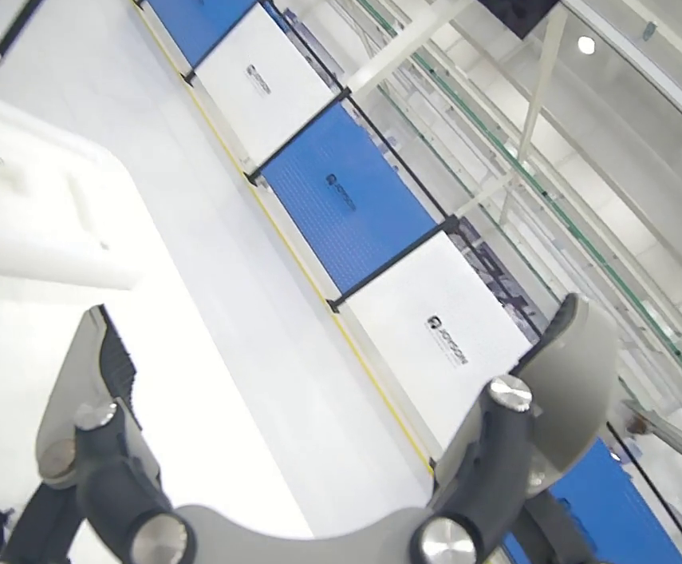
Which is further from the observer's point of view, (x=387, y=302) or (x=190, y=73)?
(x=190, y=73)

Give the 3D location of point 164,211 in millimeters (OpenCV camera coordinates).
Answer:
(-955, -366, 1963)

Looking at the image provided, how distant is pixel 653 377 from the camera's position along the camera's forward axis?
4.37m

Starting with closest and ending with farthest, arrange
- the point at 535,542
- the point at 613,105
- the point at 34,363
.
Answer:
the point at 535,542 → the point at 34,363 → the point at 613,105

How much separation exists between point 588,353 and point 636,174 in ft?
17.25

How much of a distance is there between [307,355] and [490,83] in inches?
163.58

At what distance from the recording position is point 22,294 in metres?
0.33

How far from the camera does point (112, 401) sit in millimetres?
84

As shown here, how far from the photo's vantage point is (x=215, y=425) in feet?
1.43

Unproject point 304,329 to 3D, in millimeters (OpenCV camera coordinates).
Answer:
(-273, 321, 2473)

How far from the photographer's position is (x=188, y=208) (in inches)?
86.47

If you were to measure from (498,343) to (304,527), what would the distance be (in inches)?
104.77

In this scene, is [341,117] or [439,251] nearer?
[439,251]

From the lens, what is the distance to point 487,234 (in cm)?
462.7

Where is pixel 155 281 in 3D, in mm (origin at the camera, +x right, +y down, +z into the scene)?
(-260, 2, 506)

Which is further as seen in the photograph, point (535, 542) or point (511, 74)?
point (511, 74)

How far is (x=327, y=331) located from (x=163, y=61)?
3.06m

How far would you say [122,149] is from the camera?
200.0 centimetres

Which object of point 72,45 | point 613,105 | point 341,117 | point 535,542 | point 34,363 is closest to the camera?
point 535,542

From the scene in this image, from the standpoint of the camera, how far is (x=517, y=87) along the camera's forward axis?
4409 millimetres

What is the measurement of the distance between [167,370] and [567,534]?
0.43 metres

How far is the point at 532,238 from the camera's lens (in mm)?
4736

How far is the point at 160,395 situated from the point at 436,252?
278.9 centimetres
